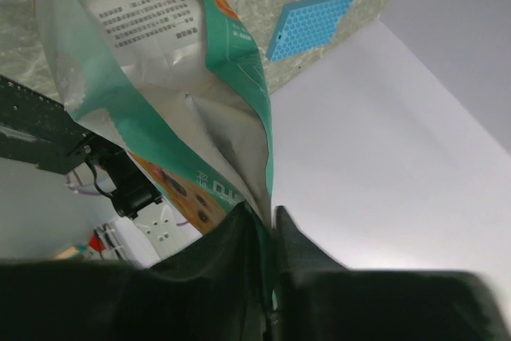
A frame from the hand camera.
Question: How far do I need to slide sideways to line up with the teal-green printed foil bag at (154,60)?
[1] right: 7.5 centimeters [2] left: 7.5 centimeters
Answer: 2

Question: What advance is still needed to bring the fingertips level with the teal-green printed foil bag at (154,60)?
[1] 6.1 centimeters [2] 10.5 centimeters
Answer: 2

